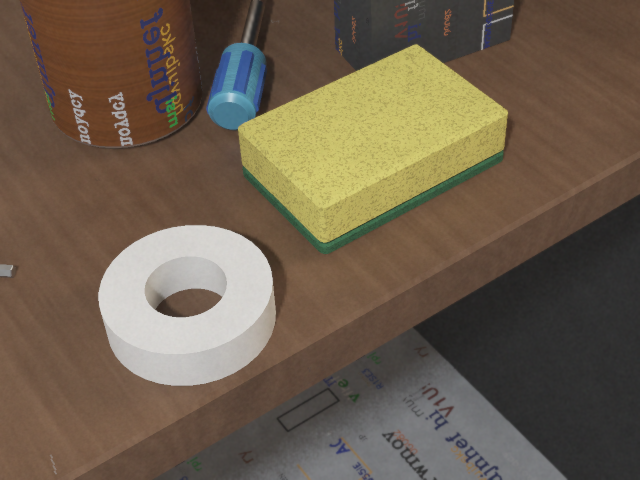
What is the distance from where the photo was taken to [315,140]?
46.5 cm

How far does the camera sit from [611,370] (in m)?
1.107

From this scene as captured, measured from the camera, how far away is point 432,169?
0.466 meters

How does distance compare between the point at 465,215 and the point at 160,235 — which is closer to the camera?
the point at 160,235

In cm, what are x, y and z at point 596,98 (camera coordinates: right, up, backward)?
(13.3, 6.8, -52.5)

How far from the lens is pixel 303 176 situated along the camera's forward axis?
449 millimetres

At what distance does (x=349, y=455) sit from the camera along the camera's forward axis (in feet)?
4.329

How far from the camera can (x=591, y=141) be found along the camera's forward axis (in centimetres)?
50.3

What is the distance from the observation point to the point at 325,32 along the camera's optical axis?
57.2 centimetres

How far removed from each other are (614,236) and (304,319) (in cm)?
63.7

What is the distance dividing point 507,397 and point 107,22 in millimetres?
960

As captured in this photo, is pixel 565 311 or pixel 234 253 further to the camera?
pixel 565 311

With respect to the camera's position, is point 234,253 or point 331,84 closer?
point 234,253

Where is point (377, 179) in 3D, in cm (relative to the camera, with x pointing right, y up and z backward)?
(2.4, 2.5, -44.8)

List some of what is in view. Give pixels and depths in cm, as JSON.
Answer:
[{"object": "sponge", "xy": [371, 146], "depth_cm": 46.1}]

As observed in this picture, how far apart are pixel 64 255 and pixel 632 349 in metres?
0.732

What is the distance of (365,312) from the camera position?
437 millimetres

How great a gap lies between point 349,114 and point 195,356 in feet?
0.448
